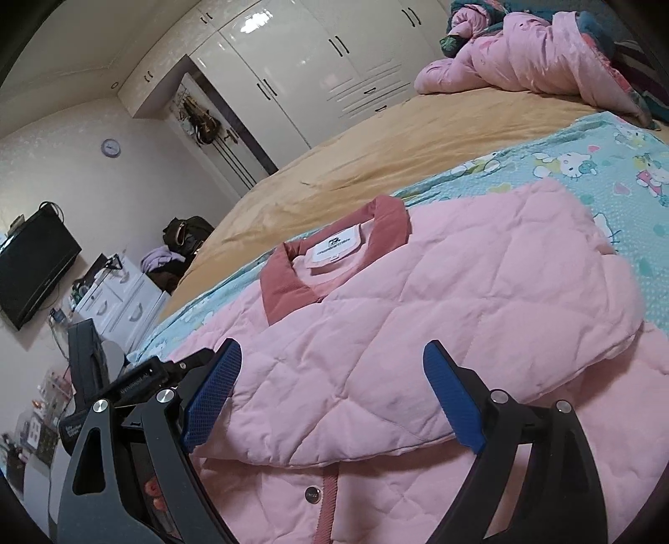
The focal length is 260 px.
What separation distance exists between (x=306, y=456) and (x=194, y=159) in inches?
140.66

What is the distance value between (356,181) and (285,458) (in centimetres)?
55.6

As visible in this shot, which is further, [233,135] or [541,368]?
[233,135]

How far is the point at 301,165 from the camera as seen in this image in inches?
47.35

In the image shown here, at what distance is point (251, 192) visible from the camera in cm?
147.6

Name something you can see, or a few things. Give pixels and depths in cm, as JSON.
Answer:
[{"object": "pink quilted jacket", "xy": [418, 335], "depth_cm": 14.2}]

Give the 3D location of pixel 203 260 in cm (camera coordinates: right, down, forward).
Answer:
(-48.0, -5.4, 87.3)

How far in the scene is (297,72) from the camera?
1787mm

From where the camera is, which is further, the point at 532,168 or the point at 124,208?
the point at 124,208

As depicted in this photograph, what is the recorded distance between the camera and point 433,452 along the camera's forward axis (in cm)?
11.9

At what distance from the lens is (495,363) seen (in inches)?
4.02

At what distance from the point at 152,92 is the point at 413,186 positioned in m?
3.109

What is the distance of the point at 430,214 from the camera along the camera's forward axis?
28.7cm

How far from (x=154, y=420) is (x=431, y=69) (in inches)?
58.91

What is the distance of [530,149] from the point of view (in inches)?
11.31

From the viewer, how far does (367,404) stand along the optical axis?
0.134 metres

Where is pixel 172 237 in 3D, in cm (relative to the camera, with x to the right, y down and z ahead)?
(-138.1, -33.1, 189.6)

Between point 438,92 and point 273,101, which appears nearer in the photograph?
point 438,92
